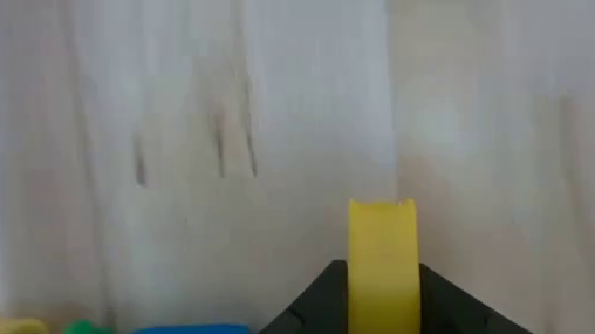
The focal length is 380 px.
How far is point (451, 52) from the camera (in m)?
0.117
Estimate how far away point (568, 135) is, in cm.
11.8
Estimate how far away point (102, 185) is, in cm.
12.3
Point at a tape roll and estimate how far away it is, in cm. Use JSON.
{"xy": [382, 246], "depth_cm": 9.1}
